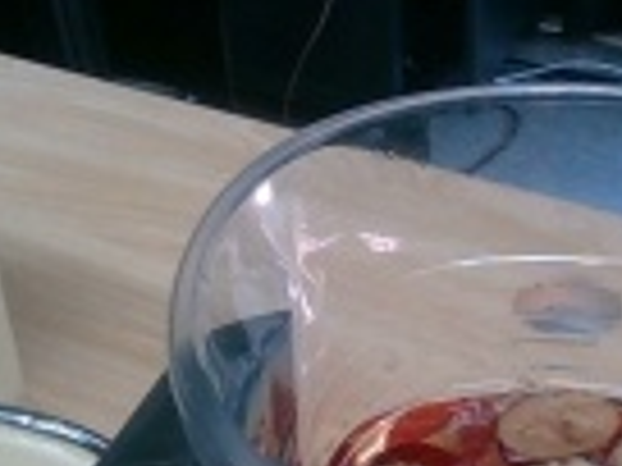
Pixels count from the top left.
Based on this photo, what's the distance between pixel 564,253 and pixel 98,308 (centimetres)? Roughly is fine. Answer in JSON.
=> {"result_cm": 35}
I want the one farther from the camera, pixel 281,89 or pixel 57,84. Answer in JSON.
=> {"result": "pixel 281,89"}
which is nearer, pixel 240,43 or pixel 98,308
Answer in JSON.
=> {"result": "pixel 98,308"}
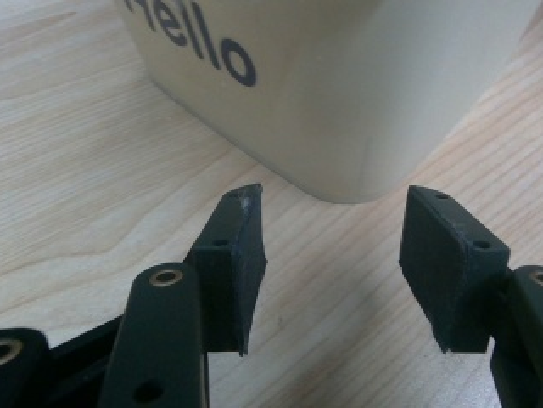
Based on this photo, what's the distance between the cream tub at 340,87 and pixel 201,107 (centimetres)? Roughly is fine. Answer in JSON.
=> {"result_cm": 8}
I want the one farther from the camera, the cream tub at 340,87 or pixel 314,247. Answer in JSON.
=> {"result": "pixel 314,247"}
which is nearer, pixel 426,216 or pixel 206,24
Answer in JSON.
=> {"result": "pixel 426,216"}
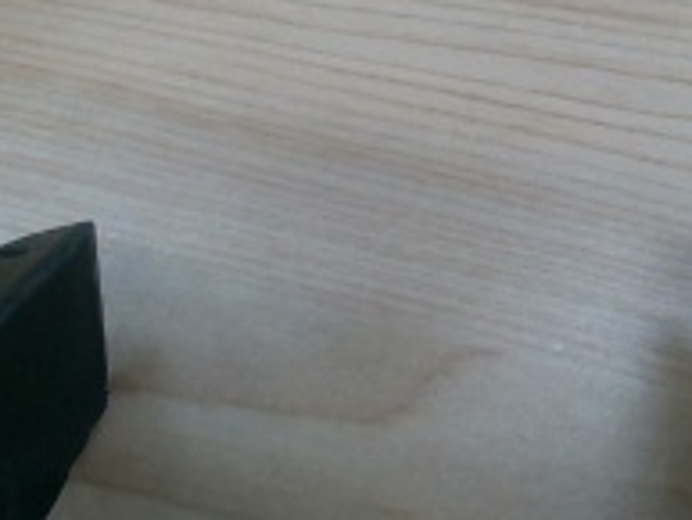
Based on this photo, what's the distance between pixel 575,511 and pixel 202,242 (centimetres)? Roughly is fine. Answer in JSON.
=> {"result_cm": 6}
